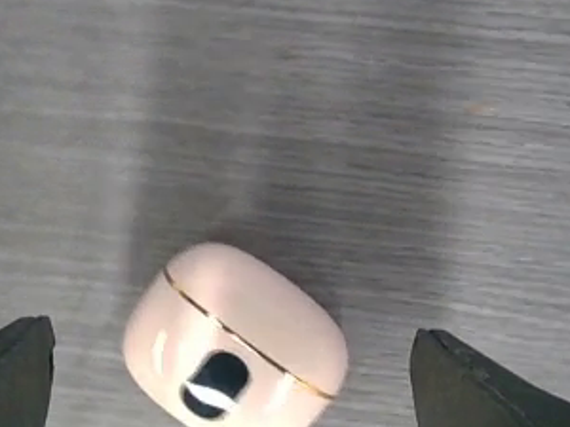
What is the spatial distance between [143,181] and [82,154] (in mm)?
17

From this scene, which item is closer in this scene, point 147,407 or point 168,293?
point 168,293

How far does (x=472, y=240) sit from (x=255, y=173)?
59mm

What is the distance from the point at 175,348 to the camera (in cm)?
17.7

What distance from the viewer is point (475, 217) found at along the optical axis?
0.195 m

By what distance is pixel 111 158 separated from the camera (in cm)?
19.4

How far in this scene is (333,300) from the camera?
7.82 inches

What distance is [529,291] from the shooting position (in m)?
0.197

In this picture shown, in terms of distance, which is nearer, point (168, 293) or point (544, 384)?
point (168, 293)

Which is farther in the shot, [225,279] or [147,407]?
[147,407]

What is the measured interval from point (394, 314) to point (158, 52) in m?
0.092

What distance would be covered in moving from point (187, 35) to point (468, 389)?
118 mm

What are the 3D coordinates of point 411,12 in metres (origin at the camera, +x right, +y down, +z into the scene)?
(0.031, -0.049, 0.188)

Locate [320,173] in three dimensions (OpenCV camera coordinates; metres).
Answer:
(0.009, -0.010, 0.194)

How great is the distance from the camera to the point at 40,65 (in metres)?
0.191

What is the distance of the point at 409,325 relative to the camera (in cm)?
19.9

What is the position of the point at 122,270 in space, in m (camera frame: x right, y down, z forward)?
(-0.044, 0.015, 0.199)

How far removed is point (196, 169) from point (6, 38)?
0.195 feet

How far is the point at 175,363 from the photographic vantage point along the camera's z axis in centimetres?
17.7

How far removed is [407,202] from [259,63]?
5.2 cm

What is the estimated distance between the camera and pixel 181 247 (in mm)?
197
